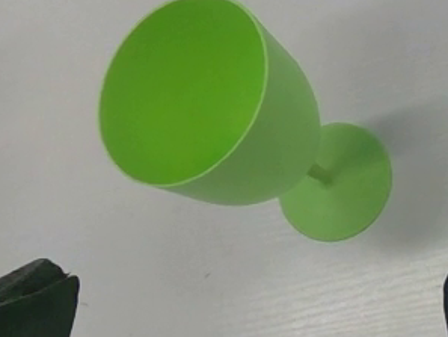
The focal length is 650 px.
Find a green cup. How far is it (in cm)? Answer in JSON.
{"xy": [213, 132], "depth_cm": 32.7}
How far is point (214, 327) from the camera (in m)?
0.425
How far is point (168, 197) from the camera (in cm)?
46.5
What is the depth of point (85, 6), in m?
0.549
